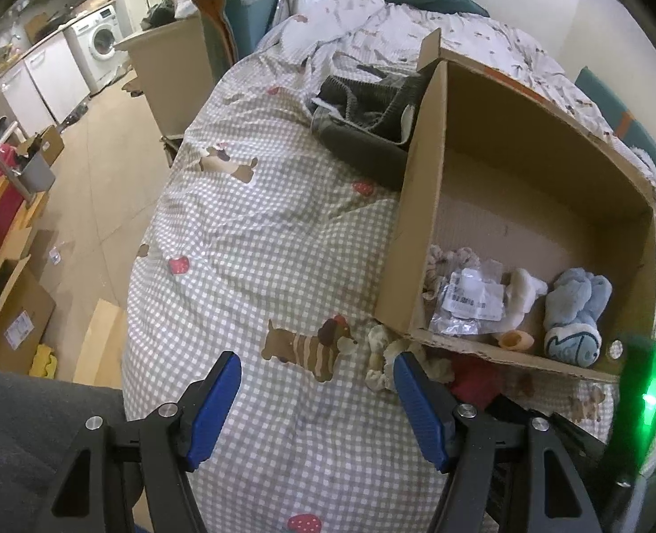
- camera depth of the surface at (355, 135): 24.5 cm
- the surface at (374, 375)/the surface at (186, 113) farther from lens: the surface at (186, 113)
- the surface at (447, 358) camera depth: 16.5 cm
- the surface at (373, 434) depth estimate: 16.4 cm
